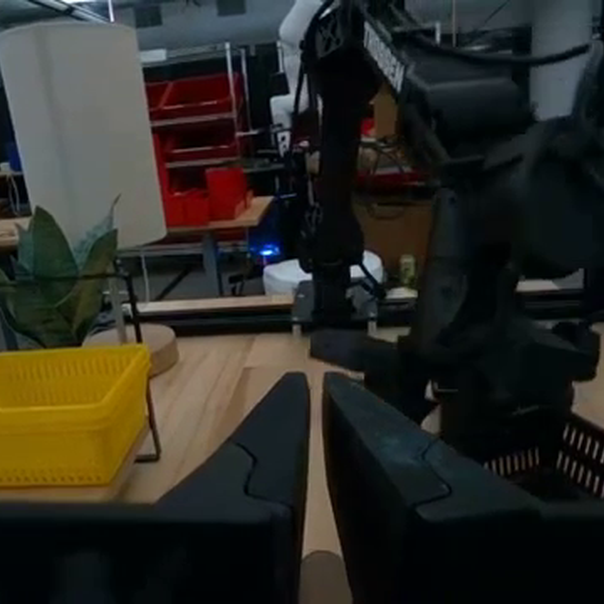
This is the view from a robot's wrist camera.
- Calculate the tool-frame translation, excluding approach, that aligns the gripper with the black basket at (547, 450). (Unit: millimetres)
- Right by 206 mm and down by 199 mm.
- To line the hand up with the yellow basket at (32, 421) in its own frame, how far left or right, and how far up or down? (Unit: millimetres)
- Left by 182 mm and down by 152 mm.
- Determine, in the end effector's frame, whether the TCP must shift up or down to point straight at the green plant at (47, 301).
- Down.
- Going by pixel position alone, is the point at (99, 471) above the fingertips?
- No.
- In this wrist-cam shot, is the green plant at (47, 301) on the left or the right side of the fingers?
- Left.
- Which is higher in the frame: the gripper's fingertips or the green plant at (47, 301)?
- The green plant at (47, 301).
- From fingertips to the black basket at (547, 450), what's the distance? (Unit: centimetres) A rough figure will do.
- 39 cm.
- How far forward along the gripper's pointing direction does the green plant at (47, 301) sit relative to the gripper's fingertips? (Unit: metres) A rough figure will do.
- 0.37 m.
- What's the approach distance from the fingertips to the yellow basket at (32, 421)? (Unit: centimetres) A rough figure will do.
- 23 cm.
